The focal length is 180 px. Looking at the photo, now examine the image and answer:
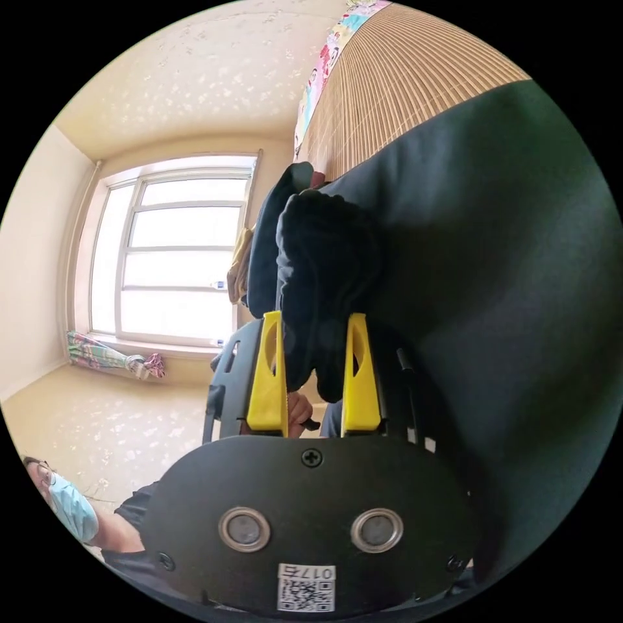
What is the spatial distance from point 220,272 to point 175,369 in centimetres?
108.4

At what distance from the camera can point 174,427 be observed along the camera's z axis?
0.949m

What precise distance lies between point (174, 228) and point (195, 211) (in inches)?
11.65

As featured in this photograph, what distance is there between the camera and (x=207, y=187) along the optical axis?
5.018ft

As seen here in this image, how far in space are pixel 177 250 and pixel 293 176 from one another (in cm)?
184.7

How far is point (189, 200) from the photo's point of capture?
149.9 centimetres

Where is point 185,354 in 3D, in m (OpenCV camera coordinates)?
(-1.237, 0.363, 1.507)

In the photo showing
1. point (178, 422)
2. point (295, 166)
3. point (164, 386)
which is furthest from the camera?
point (164, 386)

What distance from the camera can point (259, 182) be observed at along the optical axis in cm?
143.6

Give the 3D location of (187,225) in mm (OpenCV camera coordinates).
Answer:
(-1337, -983, 1537)

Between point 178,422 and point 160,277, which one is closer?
point 178,422

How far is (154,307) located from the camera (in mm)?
1541

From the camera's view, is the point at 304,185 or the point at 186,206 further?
the point at 186,206

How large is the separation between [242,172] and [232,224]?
24.57 inches

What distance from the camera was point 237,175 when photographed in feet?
5.069

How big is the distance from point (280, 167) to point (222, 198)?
0.701 metres

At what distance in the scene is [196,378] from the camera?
155.2 centimetres

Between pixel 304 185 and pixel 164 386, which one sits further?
pixel 164 386

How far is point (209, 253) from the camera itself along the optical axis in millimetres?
1634

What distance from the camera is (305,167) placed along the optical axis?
36.3 centimetres

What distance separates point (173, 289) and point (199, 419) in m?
1.307

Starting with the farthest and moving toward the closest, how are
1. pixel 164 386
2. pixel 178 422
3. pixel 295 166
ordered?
pixel 164 386
pixel 178 422
pixel 295 166

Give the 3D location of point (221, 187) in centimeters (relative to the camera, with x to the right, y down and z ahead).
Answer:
(-99.9, -143.8, 156.6)
